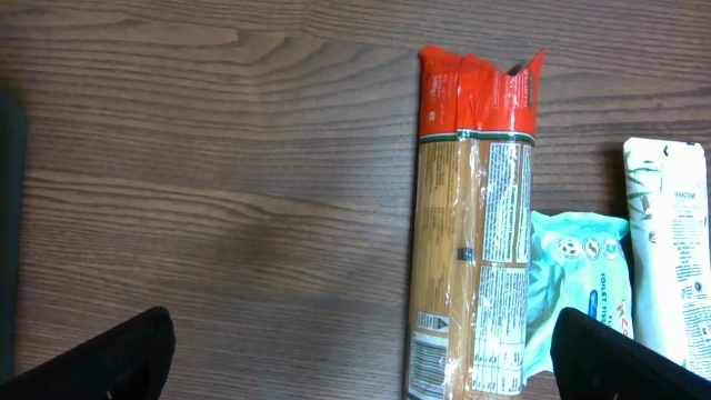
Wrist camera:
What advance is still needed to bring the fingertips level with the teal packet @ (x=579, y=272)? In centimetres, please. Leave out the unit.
12.6
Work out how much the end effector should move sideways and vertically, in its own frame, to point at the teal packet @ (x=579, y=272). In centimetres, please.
right 15.0 and down 7.8
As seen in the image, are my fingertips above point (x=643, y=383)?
yes
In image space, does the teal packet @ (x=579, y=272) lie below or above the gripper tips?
above
